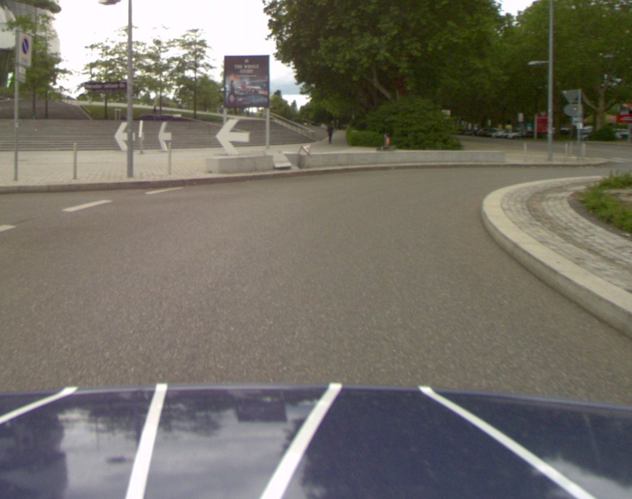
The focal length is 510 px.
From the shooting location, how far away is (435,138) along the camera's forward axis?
1495 inches

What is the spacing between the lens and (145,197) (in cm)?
1173

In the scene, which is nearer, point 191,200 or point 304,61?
point 191,200

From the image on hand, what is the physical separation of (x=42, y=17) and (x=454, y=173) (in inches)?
1507

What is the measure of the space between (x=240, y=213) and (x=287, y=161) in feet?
29.4

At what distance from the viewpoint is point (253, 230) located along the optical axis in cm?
873

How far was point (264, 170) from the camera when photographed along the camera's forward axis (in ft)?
57.7

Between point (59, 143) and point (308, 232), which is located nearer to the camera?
point (308, 232)

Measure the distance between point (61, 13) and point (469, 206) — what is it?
1650 inches

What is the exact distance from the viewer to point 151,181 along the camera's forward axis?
524 inches

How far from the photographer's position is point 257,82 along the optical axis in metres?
34.1

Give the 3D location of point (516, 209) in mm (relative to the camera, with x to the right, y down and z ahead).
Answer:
(3619, -885, 11402)

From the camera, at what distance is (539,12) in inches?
2739

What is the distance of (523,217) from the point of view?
10.4 metres

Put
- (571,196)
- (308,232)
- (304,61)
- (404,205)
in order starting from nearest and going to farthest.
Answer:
(308,232), (404,205), (571,196), (304,61)

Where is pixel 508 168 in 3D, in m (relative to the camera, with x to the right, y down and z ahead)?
(8.28, -3.88, 26.52)

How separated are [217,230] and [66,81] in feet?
135

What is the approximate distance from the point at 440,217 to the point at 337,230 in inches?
109

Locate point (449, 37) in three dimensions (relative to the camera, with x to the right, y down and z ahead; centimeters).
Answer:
(865, -1388, 3550)

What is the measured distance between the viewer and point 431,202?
13.0m

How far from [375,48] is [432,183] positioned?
66.9ft

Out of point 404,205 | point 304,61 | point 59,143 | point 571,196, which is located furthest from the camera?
point 304,61

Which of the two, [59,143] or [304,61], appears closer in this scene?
[59,143]
